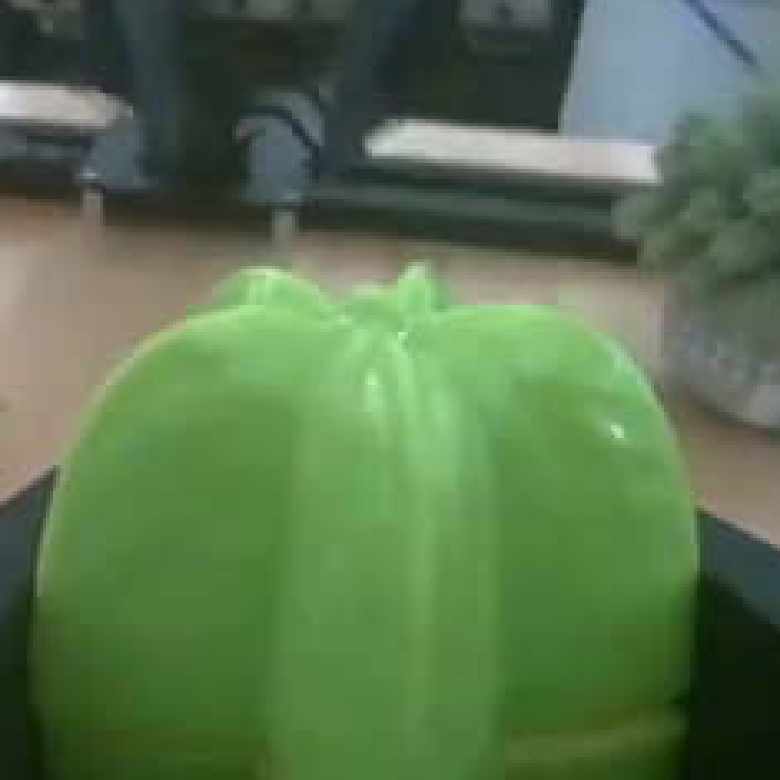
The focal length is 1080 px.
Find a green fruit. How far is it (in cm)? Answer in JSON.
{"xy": [366, 549], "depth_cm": 7.3}
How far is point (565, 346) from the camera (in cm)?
8.2
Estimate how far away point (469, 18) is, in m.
0.328
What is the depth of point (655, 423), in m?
0.082
